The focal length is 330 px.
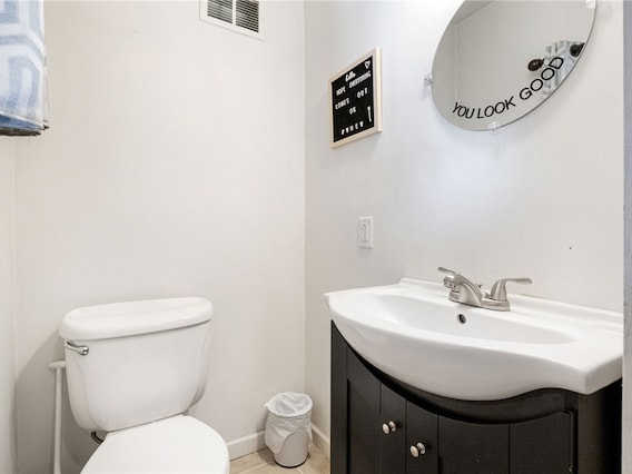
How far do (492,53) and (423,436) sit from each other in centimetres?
93

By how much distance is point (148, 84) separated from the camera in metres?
1.26

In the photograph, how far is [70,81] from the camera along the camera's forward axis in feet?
3.69

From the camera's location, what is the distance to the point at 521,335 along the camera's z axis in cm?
69

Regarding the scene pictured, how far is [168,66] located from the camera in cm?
129

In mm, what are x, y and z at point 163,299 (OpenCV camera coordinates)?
(-594, 243, 1238)

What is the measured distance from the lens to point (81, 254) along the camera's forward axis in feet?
3.76

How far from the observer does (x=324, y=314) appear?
1.50 metres

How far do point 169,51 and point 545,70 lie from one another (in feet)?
4.22

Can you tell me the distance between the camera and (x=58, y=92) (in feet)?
3.63

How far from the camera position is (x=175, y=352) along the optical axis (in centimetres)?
106

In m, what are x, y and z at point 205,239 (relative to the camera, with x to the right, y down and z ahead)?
(-0.48, 0.01, 1.38)

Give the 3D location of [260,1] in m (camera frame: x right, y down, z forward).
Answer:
(-0.26, -1.08, 1.49)

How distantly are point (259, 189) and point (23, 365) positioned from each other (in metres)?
1.08

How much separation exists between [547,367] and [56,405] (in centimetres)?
141

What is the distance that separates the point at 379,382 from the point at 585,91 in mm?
752

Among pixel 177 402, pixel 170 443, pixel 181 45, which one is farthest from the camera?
pixel 181 45

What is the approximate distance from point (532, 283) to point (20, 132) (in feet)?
3.52

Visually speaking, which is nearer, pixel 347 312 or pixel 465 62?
pixel 347 312

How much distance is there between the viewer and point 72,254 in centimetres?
113

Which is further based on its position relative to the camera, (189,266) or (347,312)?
(189,266)

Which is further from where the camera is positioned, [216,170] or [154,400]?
[216,170]

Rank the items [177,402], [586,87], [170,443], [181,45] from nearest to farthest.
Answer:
[586,87]
[170,443]
[177,402]
[181,45]
